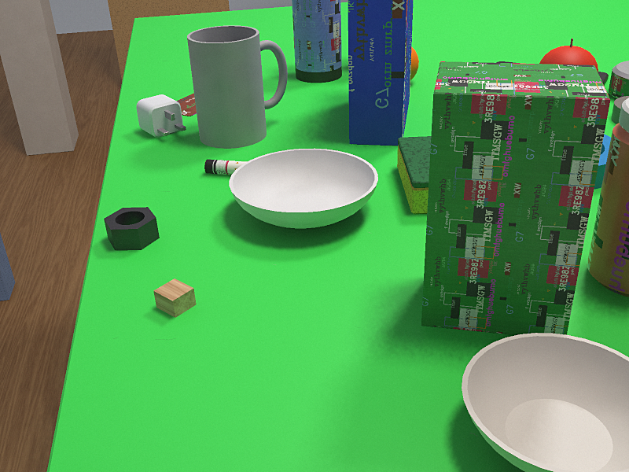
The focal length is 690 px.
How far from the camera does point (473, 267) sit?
0.440 m

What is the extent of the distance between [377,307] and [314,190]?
0.618 ft

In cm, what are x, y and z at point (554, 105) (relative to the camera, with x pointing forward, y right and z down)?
(37.9, 13.2, -7.2)

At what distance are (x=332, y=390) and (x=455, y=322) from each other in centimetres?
10.1

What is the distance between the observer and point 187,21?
4.270 ft

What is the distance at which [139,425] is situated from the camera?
40.1 cm

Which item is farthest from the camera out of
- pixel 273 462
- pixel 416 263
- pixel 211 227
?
pixel 211 227

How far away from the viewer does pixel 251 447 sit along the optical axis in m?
0.384

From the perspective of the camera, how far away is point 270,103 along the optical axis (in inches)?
31.25

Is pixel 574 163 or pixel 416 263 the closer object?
pixel 574 163

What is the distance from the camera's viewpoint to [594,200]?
621 millimetres

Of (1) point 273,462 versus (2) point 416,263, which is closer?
(1) point 273,462

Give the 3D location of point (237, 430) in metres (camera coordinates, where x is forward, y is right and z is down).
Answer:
(0.395, -0.044, 0.111)

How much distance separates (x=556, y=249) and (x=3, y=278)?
5.938 ft

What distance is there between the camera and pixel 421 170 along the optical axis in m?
0.614

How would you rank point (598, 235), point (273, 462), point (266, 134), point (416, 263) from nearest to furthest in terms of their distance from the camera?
point (273, 462), point (598, 235), point (416, 263), point (266, 134)

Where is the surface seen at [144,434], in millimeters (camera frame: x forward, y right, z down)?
(395, -97, 114)

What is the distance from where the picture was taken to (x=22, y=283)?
2.022m

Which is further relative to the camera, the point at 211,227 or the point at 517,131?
the point at 211,227

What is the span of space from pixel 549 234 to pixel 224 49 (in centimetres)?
41.5

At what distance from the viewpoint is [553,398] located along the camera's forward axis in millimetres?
402

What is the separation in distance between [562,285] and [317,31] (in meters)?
0.587

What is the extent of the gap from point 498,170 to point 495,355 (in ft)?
0.354
